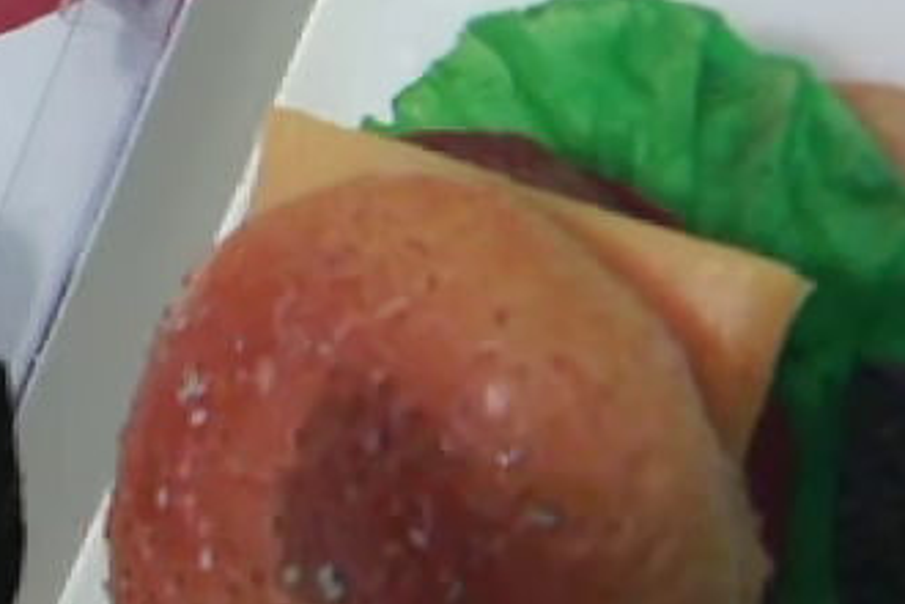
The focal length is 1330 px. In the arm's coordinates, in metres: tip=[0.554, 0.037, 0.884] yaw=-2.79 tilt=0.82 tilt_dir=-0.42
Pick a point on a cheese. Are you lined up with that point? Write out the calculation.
Cheese: pixel (730, 303)
Going straight down, the gripper lands at: (497, 437)
Error right in the image ≈ 0.015 m
Error up in the image ≈ 0.014 m
Image right, in the arm's axes = (cos(yaw), sin(yaw)) = (cos(-2.79), sin(-2.79)) = (-0.939, -0.344)
Image up, in the arm's axes = (-sin(yaw), cos(yaw)) = (0.344, -0.939)
Move = error right · image right + error up · image up = 0.015 · (-0.939, -0.344) + 0.014 · (0.344, -0.939) = (-0.009, -0.018) m
Target = tip + move = (0.554, 0.037) + (-0.009, -0.018) = (0.545, 0.019) m
Length of the move = √((-0.009)² + (-0.018)²) = 0.02012 m
Lined up (within 0.02 m)? 0.02012 ≥ 0.02, so no
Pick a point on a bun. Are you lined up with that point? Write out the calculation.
Bun: pixel (437, 566)
Going straight down, the gripper lands at: (497, 437)
Error right in the image ≈ -0.006 m
Error up in the image ≈ -0.013 m
Image right, in the arm's axes = (cos(yaw), sin(yaw)) = (cos(-2.79), sin(-2.79)) = (-0.939, -0.344)
Image up, in the arm's axes = (-sin(yaw), cos(yaw)) = (0.344, -0.939)
Move = error right · image right + error up · image up = -0.006 · (-0.939, -0.344) + (-0.013) · (0.344, -0.939) = (0.001, 0.014) m
Target = tip + move = (0.554, 0.037) + (0.001, 0.014) = (0.555, 0.051) m
Length of the move = √(0.001² + 0.014²) = 0.014 m
Lined up (within 0.02 m)? 0.014 < 0.02, so yes
